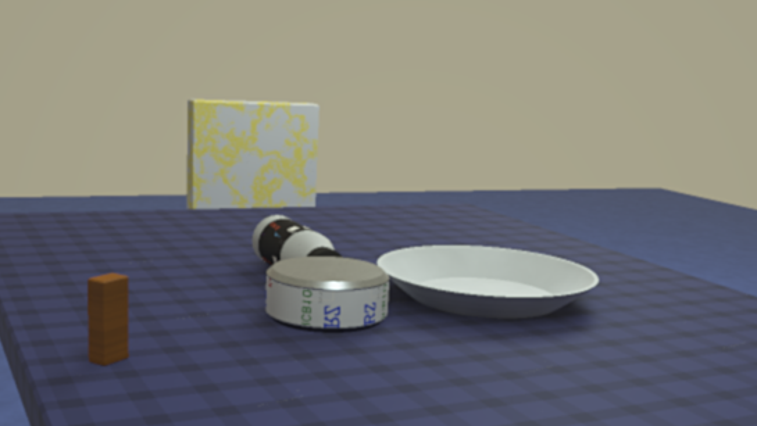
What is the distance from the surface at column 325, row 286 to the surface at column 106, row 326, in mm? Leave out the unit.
146
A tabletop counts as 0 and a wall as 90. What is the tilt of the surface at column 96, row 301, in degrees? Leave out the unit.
90
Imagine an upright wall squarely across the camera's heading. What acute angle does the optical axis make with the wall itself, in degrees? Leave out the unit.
80
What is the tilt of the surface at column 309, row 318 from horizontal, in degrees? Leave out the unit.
90
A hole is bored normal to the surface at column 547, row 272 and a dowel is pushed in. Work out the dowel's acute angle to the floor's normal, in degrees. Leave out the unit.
40
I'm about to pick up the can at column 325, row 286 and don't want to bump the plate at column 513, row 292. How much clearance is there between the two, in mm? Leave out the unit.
15
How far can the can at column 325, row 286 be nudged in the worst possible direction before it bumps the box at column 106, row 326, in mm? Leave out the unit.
113
